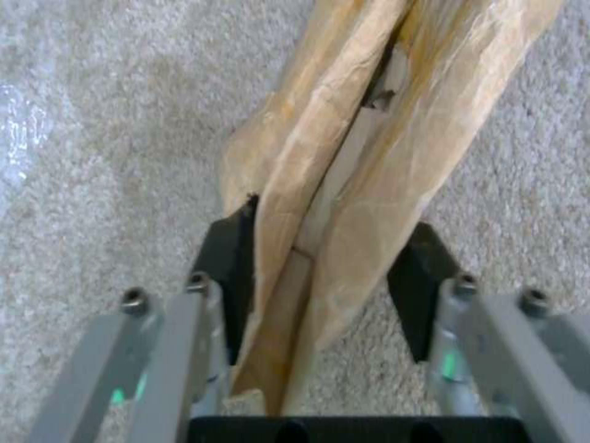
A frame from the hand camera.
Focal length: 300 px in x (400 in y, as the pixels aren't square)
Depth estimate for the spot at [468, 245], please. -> Roughly 5.1 inches.
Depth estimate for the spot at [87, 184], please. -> Roughly 5.2 inches.
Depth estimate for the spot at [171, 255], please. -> Roughly 5.1 inches.
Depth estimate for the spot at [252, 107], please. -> Roughly 5.4 inches.
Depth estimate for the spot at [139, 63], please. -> Roughly 5.3 inches.
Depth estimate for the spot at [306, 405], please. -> Roughly 4.8 inches.
